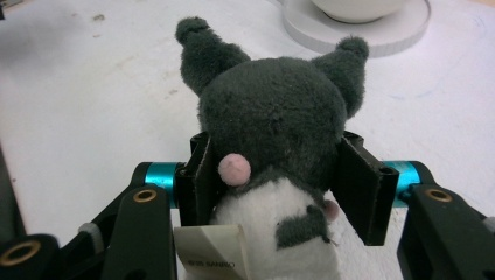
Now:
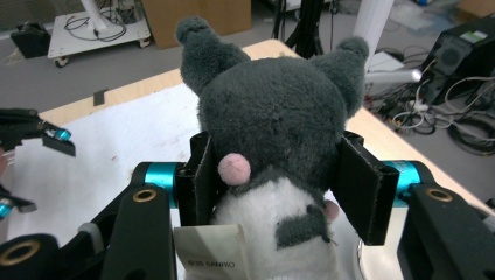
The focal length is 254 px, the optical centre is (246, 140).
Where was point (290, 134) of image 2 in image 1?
moved
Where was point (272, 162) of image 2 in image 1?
moved
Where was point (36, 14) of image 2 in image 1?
out of view
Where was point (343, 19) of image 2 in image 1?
out of view
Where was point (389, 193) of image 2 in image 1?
on the gripper
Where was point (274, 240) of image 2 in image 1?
moved
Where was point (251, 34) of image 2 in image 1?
out of view
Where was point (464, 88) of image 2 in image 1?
out of view
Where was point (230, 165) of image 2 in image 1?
moved
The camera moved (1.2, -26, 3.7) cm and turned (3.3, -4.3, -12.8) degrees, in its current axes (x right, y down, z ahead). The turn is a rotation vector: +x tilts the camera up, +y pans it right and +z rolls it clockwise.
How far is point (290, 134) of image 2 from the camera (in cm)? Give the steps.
Same point in image 1: it moved, so can't triangulate
Depth by eye: about 8.5 cm
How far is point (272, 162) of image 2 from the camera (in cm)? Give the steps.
Same point in image 1: it moved, so can't triangulate
Depth by eye: about 8.6 cm
